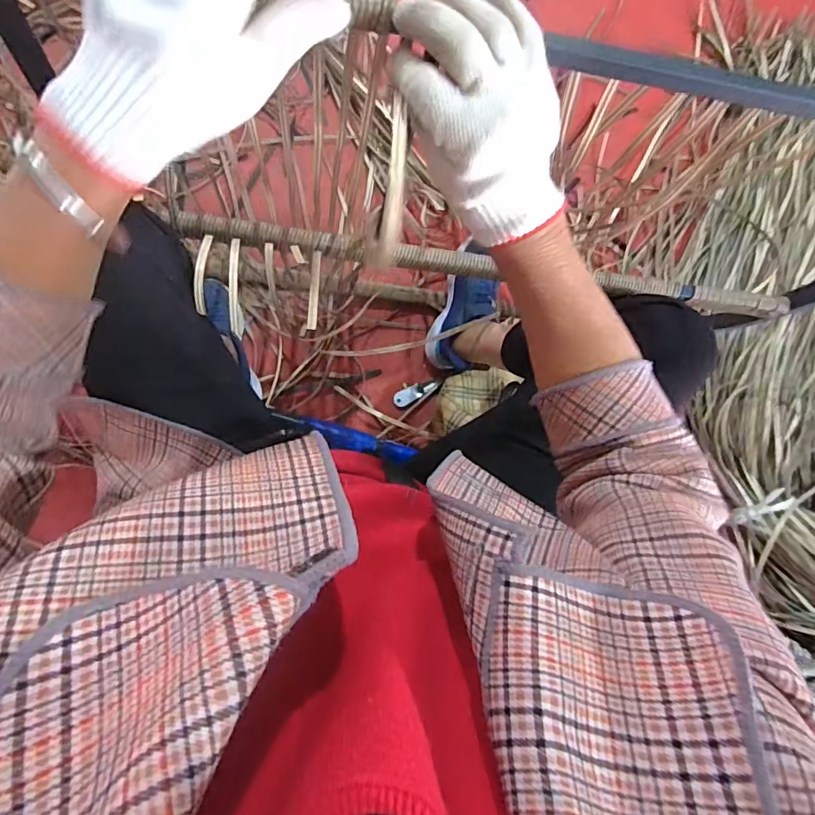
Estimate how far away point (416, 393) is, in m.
0.917
